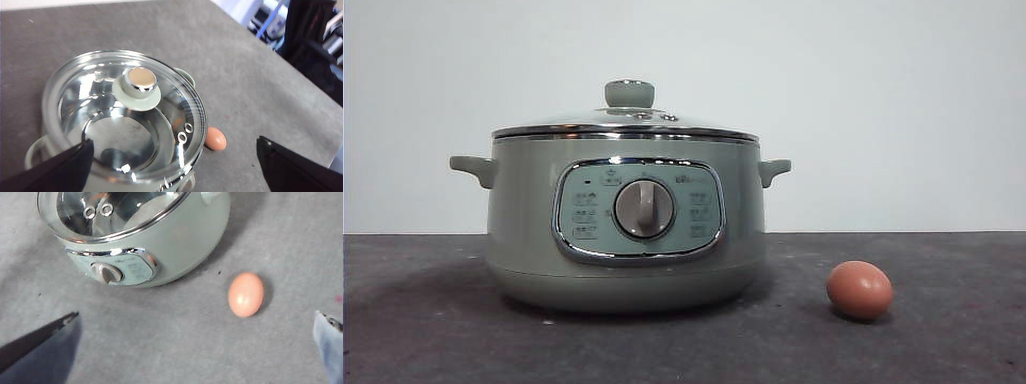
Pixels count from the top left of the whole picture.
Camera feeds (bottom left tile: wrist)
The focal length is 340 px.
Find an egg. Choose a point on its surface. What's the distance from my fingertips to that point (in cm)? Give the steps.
Where the fingertips would meet: at (206, 321), depth: about 13.4 cm
Egg: at (244, 294), depth: about 40.5 cm
Forward = object depth - fingertip depth = 40.5 - 13.4 = 27.1 cm
Right of the fingertips: about 4.6 cm
Down from the fingertips: about 2.1 cm
Distance = sqrt(forward^2 + right^2 + down^2) = sqrt(27.1^2 + 4.6^2 + 2.1^2) = 27.6 cm
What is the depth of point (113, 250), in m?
0.39
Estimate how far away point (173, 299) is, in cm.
47.3
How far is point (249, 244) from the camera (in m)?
0.48
